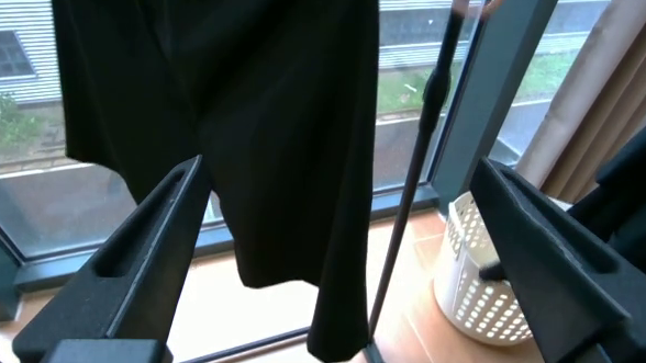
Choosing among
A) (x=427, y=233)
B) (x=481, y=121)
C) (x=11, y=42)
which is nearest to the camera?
(x=11, y=42)

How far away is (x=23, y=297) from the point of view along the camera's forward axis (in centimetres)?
112.5

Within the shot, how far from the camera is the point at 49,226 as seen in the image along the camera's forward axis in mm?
1091

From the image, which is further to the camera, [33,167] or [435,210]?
[435,210]

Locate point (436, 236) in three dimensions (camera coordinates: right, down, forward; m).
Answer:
(0.475, 0.230, 1.508)

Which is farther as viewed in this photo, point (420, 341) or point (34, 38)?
point (420, 341)

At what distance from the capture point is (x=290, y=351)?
3.609 feet

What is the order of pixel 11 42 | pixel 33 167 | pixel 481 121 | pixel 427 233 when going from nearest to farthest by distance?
1. pixel 11 42
2. pixel 33 167
3. pixel 481 121
4. pixel 427 233

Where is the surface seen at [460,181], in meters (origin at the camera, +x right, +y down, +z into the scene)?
(0.523, -0.001, 1.373)

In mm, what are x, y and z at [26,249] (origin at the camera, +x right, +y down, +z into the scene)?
(-959, 221, 1125)

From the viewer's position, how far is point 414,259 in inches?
55.34

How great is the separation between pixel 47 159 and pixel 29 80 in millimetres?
228

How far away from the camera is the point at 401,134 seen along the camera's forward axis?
1.228 metres

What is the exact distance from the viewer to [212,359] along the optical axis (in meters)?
1.060

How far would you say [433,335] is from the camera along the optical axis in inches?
45.48

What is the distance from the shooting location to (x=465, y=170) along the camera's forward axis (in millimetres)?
1345

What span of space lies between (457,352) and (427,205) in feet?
1.992

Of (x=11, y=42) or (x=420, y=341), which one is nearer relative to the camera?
(x=11, y=42)

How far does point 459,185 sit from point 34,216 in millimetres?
1441

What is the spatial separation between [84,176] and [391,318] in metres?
1.058

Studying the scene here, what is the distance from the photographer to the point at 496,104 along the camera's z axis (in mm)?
1164

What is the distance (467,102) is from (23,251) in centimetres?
156.4

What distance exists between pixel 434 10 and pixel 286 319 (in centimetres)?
104.9
